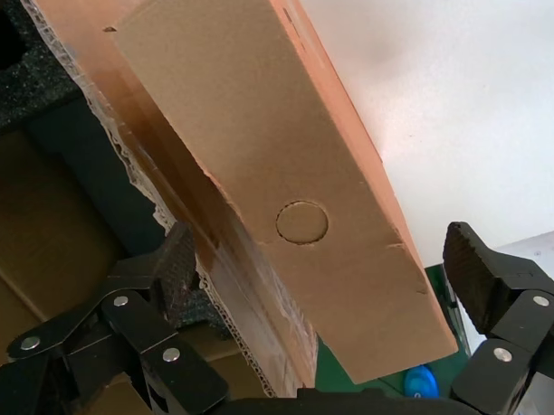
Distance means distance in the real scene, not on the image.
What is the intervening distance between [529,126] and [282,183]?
34.2cm

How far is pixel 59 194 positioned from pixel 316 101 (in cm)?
44.7

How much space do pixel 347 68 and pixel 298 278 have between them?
0.261m

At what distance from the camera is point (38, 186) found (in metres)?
0.456

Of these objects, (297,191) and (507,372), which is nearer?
(507,372)

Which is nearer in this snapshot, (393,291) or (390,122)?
(393,291)

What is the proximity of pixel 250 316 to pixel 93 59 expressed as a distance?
0.167 meters

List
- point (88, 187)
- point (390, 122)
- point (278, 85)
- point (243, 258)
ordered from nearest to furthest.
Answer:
1. point (278, 85)
2. point (243, 258)
3. point (390, 122)
4. point (88, 187)

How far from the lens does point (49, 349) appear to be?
92 millimetres

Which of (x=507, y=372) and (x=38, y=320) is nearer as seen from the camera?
(x=507, y=372)

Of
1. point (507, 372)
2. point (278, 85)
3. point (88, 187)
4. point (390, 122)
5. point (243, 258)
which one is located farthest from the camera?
point (88, 187)

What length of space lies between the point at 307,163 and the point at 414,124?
28.4 cm

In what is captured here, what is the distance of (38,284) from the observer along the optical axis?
1.454ft

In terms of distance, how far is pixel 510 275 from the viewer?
11.6cm

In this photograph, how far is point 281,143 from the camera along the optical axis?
0.127m

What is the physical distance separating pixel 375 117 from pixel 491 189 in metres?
0.147

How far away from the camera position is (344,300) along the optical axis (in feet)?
0.510

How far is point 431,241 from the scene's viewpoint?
43.9 centimetres

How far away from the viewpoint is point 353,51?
34.8 centimetres

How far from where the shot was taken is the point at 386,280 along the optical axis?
0.492 feet

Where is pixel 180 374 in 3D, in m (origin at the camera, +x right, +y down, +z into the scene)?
(-0.020, 0.035, 0.082)

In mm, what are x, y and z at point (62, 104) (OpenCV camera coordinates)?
(-195, -94, 365)

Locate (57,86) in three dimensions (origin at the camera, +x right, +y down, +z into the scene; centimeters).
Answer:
(-17.9, -9.9, 32.7)
